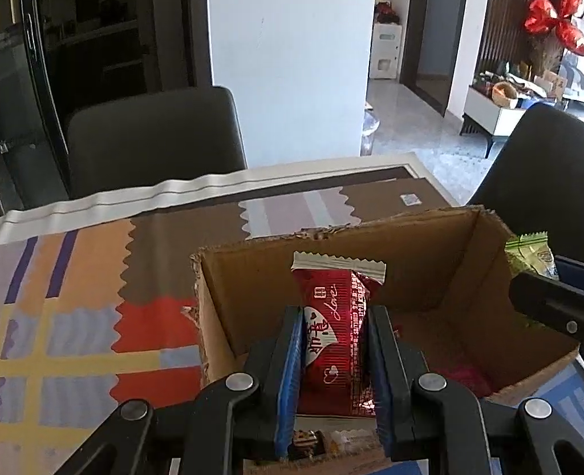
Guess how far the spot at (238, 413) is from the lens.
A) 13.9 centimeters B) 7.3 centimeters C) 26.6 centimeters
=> B)
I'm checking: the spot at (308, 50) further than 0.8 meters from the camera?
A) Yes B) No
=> A)
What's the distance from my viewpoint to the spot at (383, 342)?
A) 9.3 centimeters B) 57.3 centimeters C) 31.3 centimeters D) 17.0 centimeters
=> A)
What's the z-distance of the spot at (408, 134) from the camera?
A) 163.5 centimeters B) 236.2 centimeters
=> B)
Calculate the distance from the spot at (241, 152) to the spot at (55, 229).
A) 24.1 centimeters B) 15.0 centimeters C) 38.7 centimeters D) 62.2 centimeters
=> C)
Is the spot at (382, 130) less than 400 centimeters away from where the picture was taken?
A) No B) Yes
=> B)
